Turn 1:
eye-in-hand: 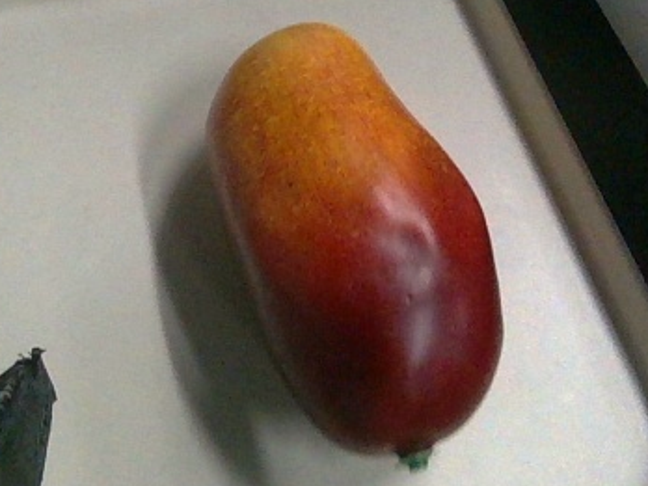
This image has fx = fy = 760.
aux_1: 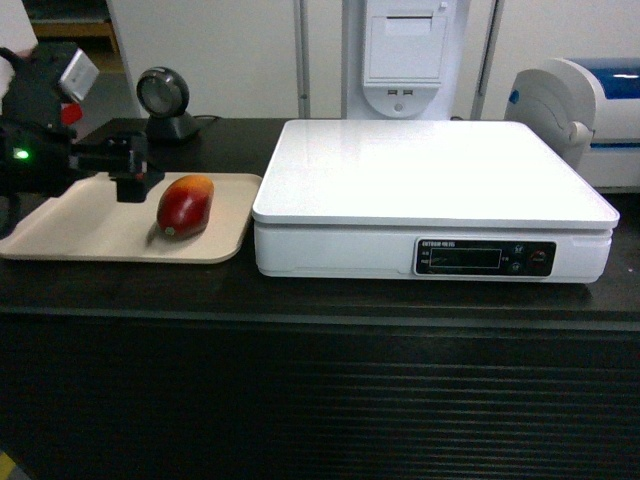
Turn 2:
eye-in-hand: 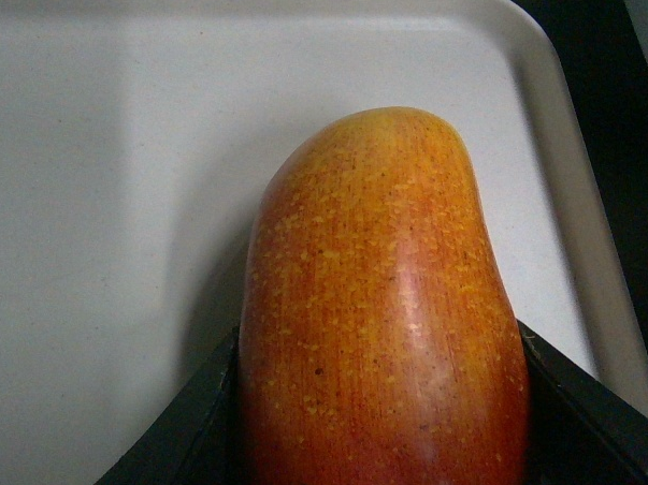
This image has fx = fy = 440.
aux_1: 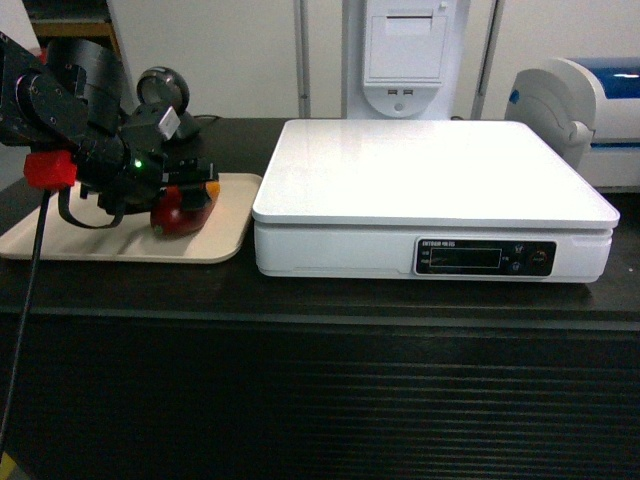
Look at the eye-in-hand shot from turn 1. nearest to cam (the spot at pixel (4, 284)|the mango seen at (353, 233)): The mango seen at (353, 233)
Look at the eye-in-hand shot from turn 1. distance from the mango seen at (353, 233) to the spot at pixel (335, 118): 1.2 in
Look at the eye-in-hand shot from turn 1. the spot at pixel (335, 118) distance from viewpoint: 6.9 in
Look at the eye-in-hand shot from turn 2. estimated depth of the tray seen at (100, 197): 4.6 in
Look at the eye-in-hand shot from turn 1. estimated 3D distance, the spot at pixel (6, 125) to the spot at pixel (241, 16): 3.5 in
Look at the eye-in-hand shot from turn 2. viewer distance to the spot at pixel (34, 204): 4.5 in
